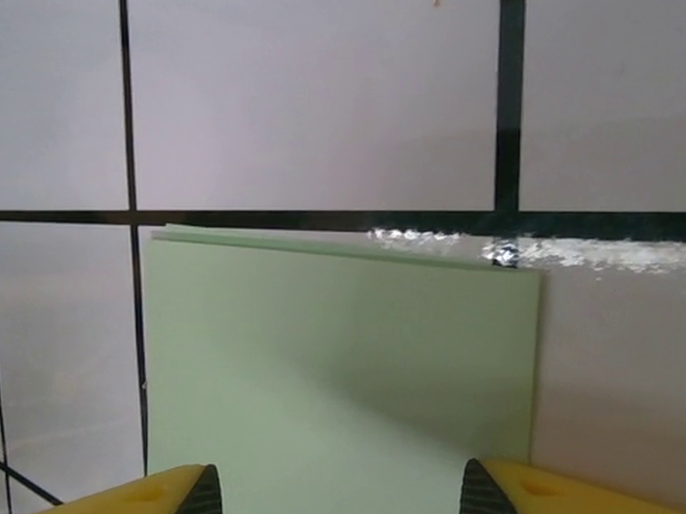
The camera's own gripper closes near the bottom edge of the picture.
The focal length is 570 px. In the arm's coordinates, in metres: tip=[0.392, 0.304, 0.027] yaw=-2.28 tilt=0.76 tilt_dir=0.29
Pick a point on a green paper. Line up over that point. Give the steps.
Green paper: pixel (338, 374)
Where the gripper would land: (390, 465)
Error right in the image ~ -0.012 m
Error up in the image ~ 0.016 m
Image right, in the arm's axes = (cos(yaw), sin(yaw)) = (cos(-2.28), sin(-2.28)) = (-0.651, -0.759)
Image up, in the arm's axes = (-sin(yaw), cos(yaw)) = (0.759, -0.651)
Move = error right * image right + error up * image up = -0.012 * (-0.651, -0.759) + 0.016 * (0.759, -0.651) = (0.020, -0.001) m
Goal = tip + move = (0.392, 0.304) + (0.020, -0.001) = (0.412, 0.303) m
Distance to move = sqrt(0.020**2 + (-0.001)**2) = 0.02002 m
Lined up before moving (within 0.02 m)? 0.02002 >= 0.02, so no
